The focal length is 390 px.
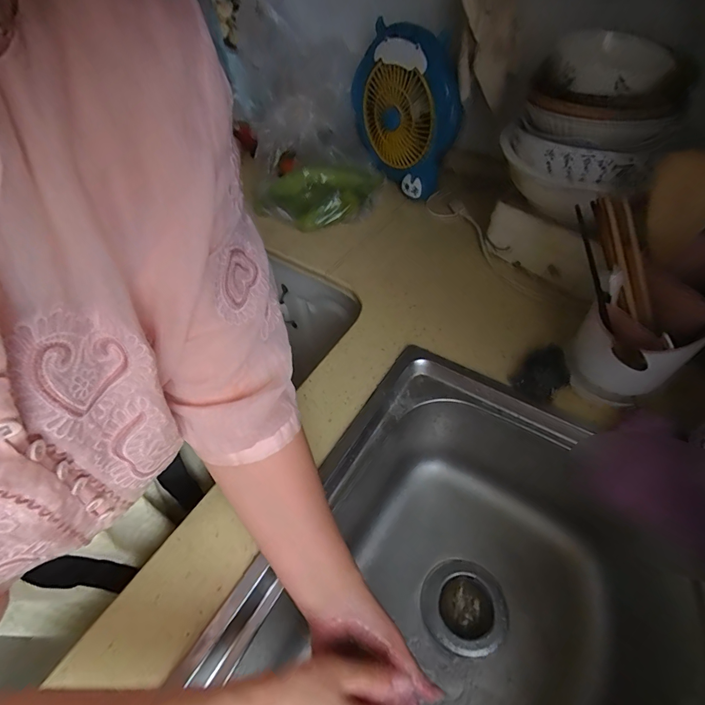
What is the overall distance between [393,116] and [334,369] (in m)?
0.518

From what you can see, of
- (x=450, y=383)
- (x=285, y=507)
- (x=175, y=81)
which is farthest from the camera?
(x=450, y=383)

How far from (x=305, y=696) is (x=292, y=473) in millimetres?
155

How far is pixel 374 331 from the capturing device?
0.588 meters

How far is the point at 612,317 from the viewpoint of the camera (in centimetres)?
42.9

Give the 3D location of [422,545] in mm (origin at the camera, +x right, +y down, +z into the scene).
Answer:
(105, 287, 571)

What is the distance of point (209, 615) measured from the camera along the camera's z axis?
0.377 m

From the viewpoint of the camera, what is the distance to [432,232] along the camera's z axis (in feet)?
2.448

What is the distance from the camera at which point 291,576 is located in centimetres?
33.9

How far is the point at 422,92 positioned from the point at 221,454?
683 millimetres

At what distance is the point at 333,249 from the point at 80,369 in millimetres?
561

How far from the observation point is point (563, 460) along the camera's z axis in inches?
18.87

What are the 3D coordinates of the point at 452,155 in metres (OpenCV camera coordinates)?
(0.212, -0.415, 0.811)

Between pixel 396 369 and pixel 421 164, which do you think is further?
pixel 421 164

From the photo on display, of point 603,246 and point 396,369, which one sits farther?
point 396,369

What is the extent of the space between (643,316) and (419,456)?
1.135ft

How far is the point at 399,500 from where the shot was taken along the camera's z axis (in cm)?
60.4

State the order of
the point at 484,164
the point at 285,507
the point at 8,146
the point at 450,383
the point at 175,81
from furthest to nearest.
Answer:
the point at 484,164, the point at 450,383, the point at 285,507, the point at 175,81, the point at 8,146

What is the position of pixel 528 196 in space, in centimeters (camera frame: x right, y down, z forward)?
(25.9, -22.9, 56.4)

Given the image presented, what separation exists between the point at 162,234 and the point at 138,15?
0.088 meters

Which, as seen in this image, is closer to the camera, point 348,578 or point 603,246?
point 348,578

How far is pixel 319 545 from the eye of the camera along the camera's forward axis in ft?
1.136

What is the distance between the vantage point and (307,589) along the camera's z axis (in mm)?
342
